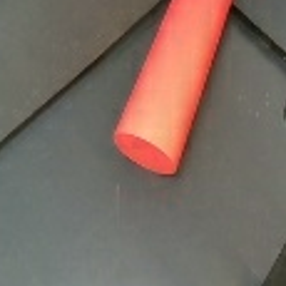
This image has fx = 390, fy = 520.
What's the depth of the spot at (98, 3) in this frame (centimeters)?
35.7 centimetres
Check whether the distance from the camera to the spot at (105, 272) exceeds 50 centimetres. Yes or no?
no
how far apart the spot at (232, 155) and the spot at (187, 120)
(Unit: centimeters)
4.4 centimetres
